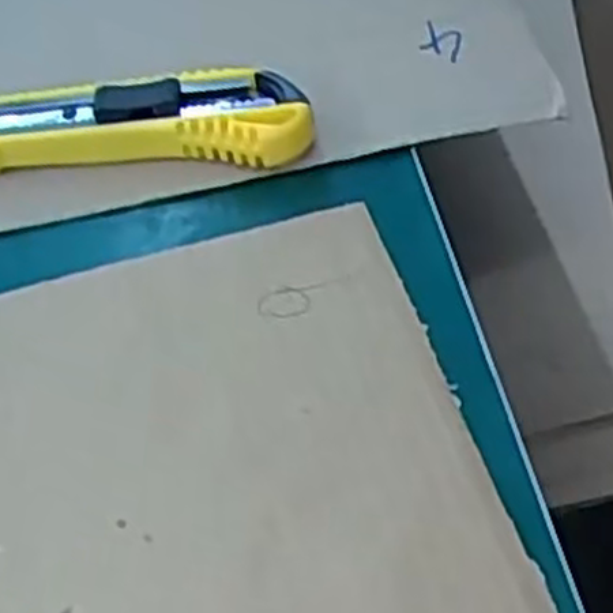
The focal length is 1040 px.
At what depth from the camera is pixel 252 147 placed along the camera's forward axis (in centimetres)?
34.8

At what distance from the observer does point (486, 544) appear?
272 millimetres

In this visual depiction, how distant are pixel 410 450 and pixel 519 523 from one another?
0.122 ft

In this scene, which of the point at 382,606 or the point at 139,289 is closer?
the point at 382,606

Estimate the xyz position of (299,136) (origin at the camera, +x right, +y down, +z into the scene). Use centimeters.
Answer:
(-0.2, -5.6, 34.8)

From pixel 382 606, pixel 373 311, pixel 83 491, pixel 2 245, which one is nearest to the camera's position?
pixel 382 606

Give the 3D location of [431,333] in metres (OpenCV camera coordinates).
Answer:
(0.038, 0.008, 0.315)

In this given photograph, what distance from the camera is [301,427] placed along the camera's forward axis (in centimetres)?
30.0

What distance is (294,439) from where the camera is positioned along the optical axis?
297mm

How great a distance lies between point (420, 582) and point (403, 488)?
1.14 inches

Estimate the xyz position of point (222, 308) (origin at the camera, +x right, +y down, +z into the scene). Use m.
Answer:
(-0.026, 0.001, 0.324)

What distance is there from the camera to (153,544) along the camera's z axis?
27.9cm

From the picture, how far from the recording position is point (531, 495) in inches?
11.03

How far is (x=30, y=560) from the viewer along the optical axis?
0.913 ft

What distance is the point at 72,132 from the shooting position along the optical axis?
0.36m

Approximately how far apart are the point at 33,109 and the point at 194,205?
68mm

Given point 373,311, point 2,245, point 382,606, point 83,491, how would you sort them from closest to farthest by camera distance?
point 382,606
point 83,491
point 373,311
point 2,245

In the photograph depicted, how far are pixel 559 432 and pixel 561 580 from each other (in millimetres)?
207

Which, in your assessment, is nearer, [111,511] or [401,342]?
[111,511]

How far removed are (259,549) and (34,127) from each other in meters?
0.17

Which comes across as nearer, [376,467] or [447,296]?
[376,467]

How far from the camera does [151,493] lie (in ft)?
0.94

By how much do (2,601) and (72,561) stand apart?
0.068 ft
